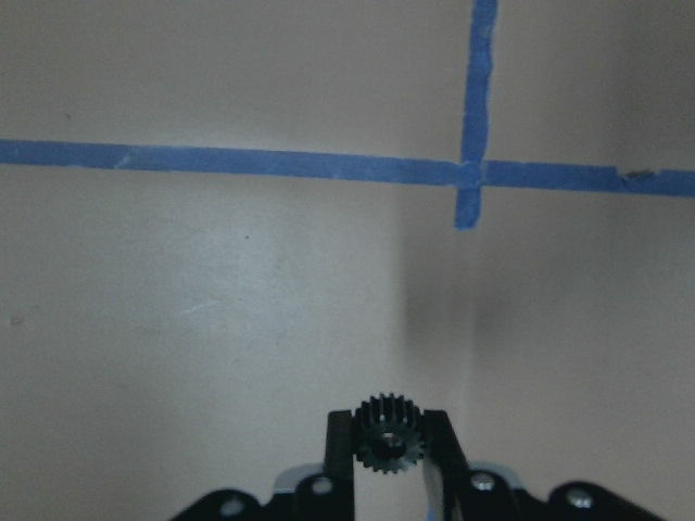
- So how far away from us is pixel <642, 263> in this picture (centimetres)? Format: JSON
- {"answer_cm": 19.9}
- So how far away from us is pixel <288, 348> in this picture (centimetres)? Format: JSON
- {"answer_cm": 21.5}
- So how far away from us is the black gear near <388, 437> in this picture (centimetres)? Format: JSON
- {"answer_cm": 14.9}
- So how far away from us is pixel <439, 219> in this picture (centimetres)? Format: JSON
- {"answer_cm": 20.2}
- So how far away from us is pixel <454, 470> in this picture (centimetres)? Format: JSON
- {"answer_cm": 12.1}
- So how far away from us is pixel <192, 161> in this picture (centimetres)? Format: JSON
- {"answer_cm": 20.6}
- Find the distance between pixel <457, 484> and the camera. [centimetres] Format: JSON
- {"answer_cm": 11.3}
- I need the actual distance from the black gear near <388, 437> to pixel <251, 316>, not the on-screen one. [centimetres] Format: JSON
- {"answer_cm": 8.9}
